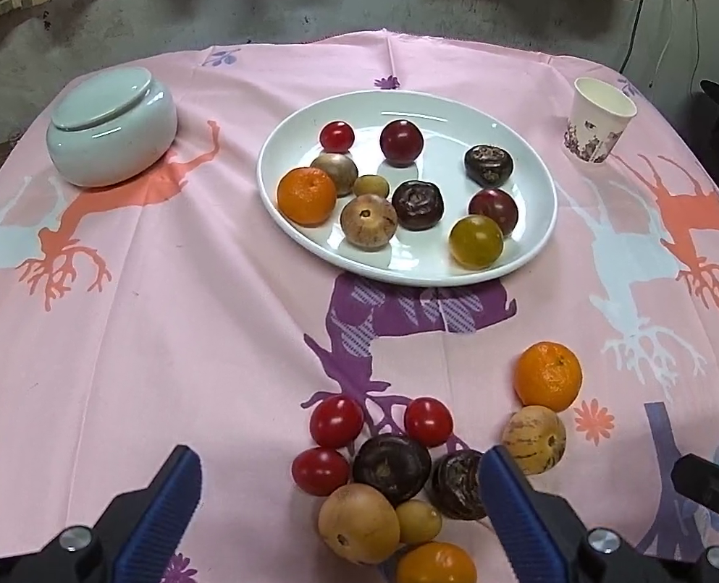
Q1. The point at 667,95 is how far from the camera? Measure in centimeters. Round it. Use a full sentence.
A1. In camera coordinates, the point at 667,95 has a depth of 104 cm.

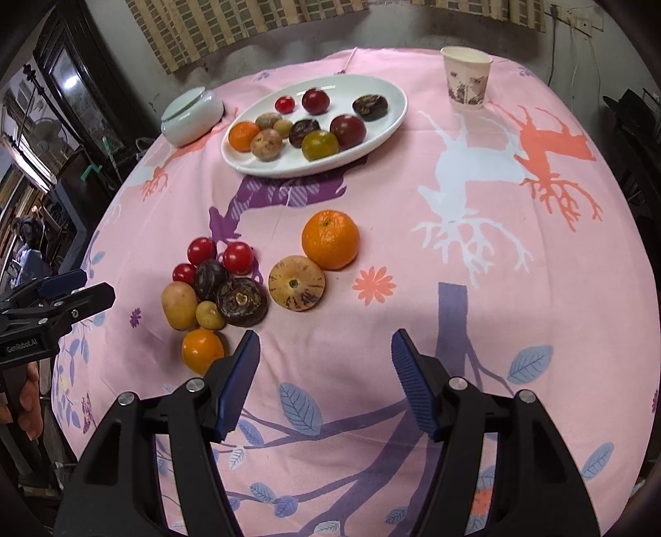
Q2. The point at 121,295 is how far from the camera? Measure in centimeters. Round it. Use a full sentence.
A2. In camera coordinates, the point at 121,295 has a depth of 27 cm.

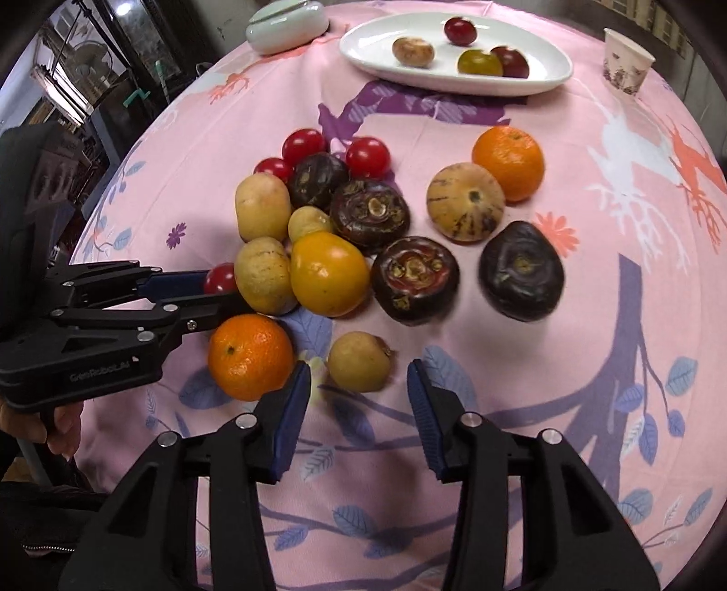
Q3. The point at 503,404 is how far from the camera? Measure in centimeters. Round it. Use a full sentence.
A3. In camera coordinates, the point at 503,404 has a depth of 12 cm.

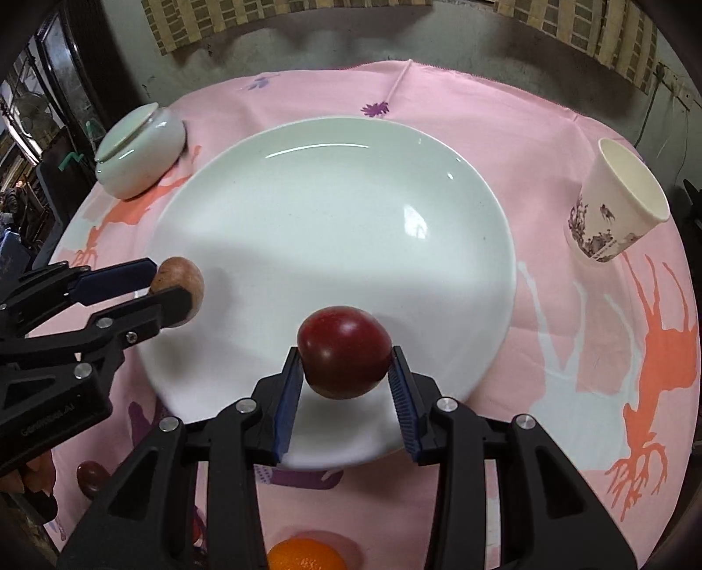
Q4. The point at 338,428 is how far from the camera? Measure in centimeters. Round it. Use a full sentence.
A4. In camera coordinates, the point at 338,428 has a depth of 12 cm.

